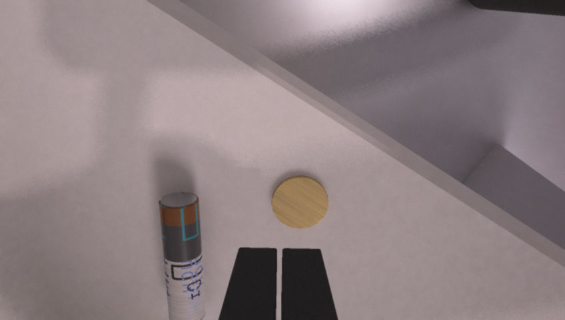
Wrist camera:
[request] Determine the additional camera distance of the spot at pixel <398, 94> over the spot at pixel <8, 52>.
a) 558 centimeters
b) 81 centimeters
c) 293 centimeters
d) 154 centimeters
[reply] b
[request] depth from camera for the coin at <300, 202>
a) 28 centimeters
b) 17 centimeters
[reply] b
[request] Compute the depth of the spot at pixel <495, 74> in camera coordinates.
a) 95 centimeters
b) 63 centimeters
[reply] a
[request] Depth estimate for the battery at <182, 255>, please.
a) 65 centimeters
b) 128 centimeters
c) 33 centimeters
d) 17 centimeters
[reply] d
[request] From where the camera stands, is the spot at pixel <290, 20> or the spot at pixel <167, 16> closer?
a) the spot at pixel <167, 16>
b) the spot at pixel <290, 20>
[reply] a
